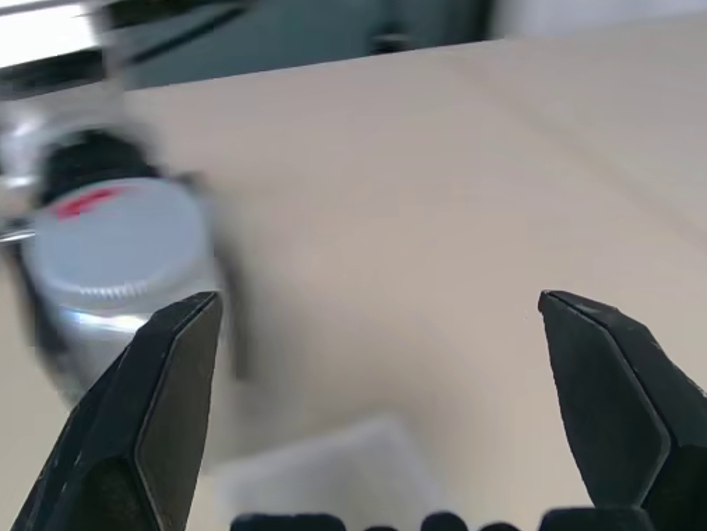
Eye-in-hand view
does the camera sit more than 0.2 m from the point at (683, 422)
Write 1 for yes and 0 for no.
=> 0
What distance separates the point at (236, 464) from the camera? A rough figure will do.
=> 32 cm
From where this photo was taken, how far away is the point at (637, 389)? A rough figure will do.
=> 9 cm
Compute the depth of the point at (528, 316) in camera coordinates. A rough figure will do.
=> 42 cm
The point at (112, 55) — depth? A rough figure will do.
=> 21 cm
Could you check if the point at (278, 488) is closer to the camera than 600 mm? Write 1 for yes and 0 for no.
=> 1
